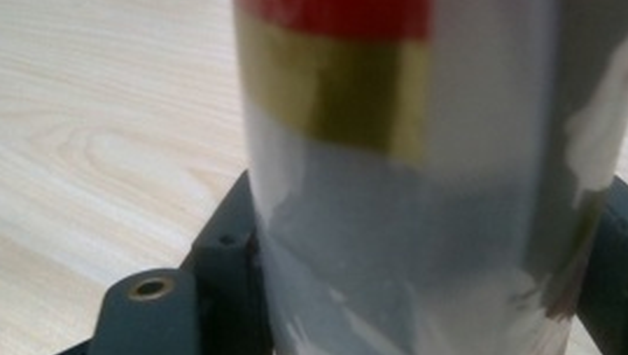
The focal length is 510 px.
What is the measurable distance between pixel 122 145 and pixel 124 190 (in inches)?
1.55

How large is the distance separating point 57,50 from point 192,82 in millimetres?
126

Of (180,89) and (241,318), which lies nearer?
(241,318)

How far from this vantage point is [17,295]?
0.20 metres

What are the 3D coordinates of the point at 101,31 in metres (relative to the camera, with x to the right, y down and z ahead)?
(-0.160, -0.112, 0.404)

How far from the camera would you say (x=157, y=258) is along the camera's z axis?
0.694 feet

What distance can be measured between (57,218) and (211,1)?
0.858 feet

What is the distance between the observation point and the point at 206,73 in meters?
0.34

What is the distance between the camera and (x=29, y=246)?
22.6 cm

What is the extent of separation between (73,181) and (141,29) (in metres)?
0.19

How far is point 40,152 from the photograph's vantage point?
0.28 m

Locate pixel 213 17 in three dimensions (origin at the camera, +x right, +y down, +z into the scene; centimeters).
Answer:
(-7.8, -12.7, 41.0)

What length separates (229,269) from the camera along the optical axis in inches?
2.84

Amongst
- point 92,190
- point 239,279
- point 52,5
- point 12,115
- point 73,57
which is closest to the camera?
point 239,279

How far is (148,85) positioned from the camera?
13.01 inches

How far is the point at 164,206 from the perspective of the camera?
0.24m

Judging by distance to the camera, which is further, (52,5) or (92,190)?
(52,5)
